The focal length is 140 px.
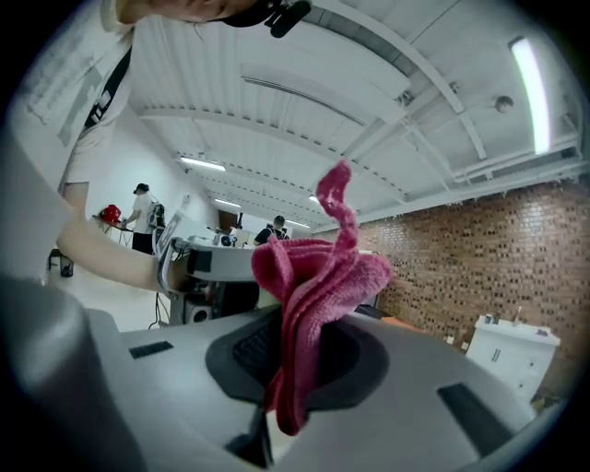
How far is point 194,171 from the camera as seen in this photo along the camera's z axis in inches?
157.65

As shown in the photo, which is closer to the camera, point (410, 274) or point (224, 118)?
point (224, 118)

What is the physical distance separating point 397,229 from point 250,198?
5456 mm

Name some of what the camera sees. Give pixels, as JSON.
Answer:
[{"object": "cloth", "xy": [313, 277]}]

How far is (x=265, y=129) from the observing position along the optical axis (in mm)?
1858

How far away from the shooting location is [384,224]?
3.005 m

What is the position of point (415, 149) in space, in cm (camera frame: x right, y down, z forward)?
(138.2, -102.6, 119.7)

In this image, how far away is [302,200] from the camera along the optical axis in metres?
4.635

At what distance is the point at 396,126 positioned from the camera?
50.37 inches

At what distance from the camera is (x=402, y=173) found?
203.7 centimetres

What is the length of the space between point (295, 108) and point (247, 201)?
5216 millimetres

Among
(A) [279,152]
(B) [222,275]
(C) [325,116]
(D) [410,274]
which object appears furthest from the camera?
(A) [279,152]

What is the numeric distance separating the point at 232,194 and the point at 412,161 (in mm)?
6159

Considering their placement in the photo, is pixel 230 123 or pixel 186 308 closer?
pixel 186 308

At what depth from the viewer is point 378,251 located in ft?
9.798

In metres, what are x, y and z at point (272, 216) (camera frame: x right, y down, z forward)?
(-1.228, -0.952, 6.452)

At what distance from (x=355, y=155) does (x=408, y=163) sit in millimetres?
901

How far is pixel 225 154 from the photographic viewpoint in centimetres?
284.8
